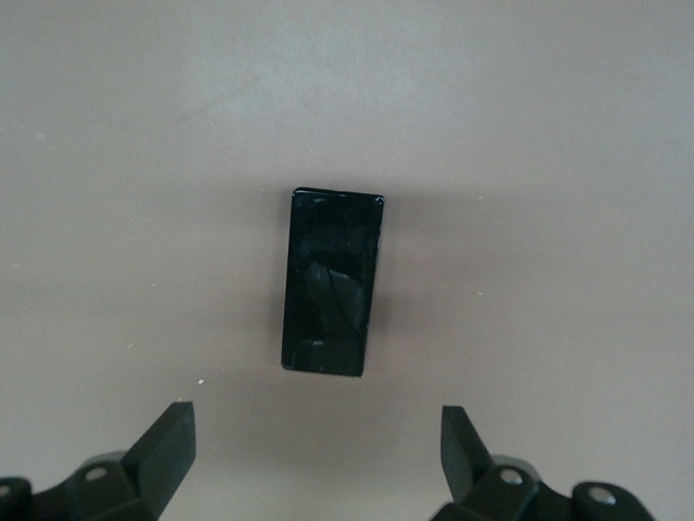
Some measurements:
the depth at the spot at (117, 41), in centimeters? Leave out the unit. 29.5
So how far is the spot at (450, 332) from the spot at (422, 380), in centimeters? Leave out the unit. 5.2
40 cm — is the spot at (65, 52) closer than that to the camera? yes
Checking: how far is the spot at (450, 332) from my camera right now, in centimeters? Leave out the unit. 36.2
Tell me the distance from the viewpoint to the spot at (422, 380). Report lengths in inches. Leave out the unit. 14.8
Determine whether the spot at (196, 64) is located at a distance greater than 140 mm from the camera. yes
